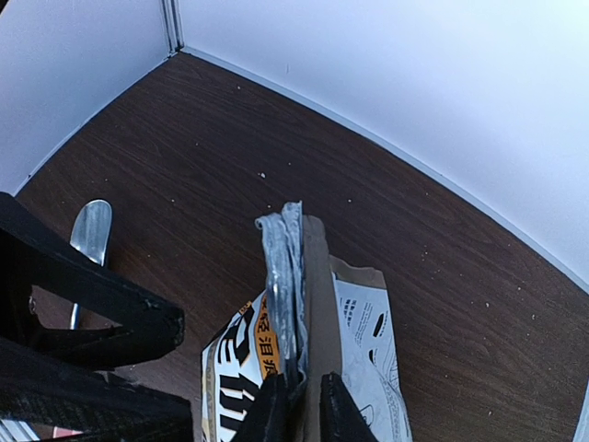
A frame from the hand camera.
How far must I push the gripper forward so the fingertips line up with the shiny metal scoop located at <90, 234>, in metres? Around 0.244 metres
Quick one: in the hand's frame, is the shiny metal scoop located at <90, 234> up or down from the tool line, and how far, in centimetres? Down: 6.9 centimetres
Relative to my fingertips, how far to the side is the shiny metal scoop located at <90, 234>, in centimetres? Left: 27.4 centimetres
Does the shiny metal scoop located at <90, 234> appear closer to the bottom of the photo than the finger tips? No
